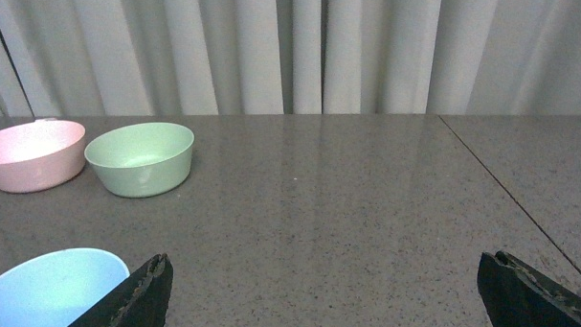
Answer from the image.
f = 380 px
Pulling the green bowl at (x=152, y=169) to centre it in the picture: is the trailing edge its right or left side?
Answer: left
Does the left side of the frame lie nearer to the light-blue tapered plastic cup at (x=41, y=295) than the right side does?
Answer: yes
